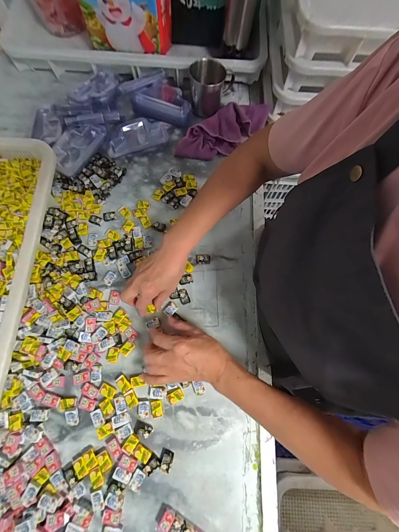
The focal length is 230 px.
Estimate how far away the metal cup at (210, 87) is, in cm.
54.6
